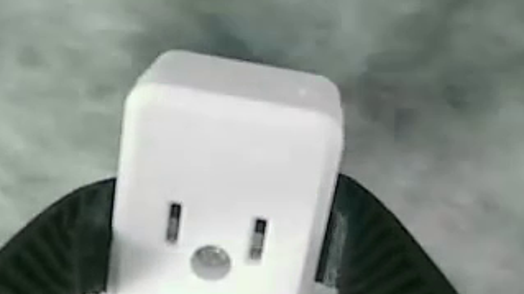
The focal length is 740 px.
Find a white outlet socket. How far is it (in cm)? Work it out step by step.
Location: (224, 238)
Edges: (112, 221), (317, 259)
Apparent size = √((317 - 112)² + (259 - 221)²) = 208 px
Real size ≈ 3.1 cm
Depth = focal length × real size / apparent size = 740 × 3.1 / 208 = 11.0 cm
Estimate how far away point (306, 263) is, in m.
0.110
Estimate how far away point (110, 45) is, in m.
0.120
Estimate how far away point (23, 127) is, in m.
0.129
